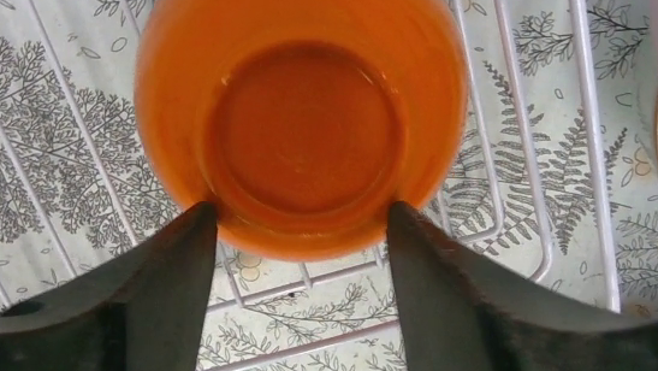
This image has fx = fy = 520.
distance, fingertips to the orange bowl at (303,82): 39 millimetres
